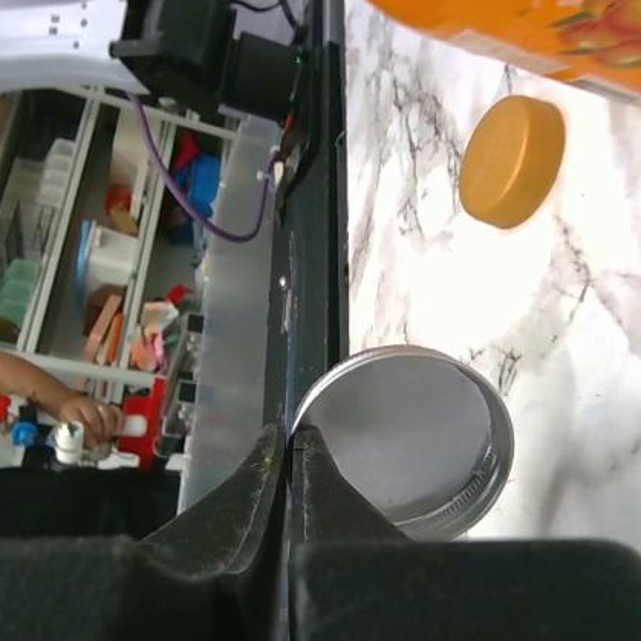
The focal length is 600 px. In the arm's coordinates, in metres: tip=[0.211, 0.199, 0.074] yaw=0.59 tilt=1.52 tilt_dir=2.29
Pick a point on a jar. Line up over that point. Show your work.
Jar: pixel (626, 46)
Where the gripper would land: (524, 475)
Offset right in the picture ≈ 0.088 m
Offset up in the picture ≈ 0.053 m
Picture right, in the arm's axes = (cos(yaw), sin(yaw)) = (cos(0.59), sin(0.59)) = (0.831, 0.556)
Picture up, in the arm's axes = (-sin(yaw), cos(yaw)) = (-0.556, 0.831)
Move = offset right * picture right + offset up * picture up = 0.088 * (0.831, 0.556) + 0.053 * (-0.556, 0.831) = (0.044, 0.093) m
Target = tip + move = (0.211, 0.199) + (0.044, 0.093) = (0.255, 0.292) m
Distance to move = sqrt(0.044^2 + 0.093^2) = 0.103 m
Already lined up (within 0.02 m)? 0.103 >= 0.02, so no
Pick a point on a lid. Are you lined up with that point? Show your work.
Lid: pixel (514, 153)
Where the gripper would land: (524, 475)
Offset right in the picture ≈ 0.038 m
Offset up in the picture ≈ 0.086 m
Picture right, in the arm's axes = (cos(yaw), sin(yaw)) = (cos(0.59), sin(0.59)) = (0.831, 0.556)
Picture up, in the arm's axes = (-sin(yaw), cos(yaw)) = (-0.556, 0.831)
Move = offset right * picture right + offset up * picture up = 0.038 * (0.831, 0.556) + 0.086 * (-0.556, 0.831) = (-0.016, 0.093) m
Target = tip + move = (0.211, 0.199) + (-0.016, 0.093) = (0.195, 0.292) m
Distance to move = sqrt((-0.016)^2 + 0.093^2) = 0.094 m
Lined up (within 0.02 m)? 0.094 >= 0.02, so no
